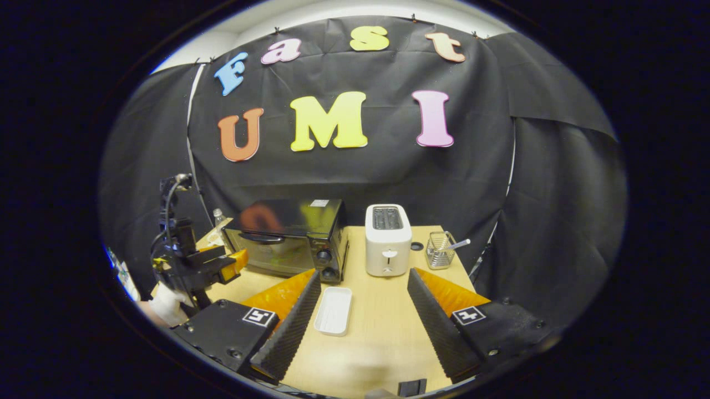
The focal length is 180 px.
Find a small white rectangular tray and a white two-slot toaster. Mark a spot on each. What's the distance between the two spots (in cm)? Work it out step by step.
Small white rectangular tray: pixel (333, 311), depth ≈ 35.0 cm
White two-slot toaster: pixel (387, 239), depth ≈ 42.2 cm
Difference in the image plane ≈ 23.2 cm
Depth difference = 42.2 - 35.0 = 7.2 cm
Total distance = √(difference in the image plane² + depth difference²) = √(23.2² + 7.2²) = 24.3 cm
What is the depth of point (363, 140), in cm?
74.0
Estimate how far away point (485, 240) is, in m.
0.825
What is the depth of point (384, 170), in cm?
77.0
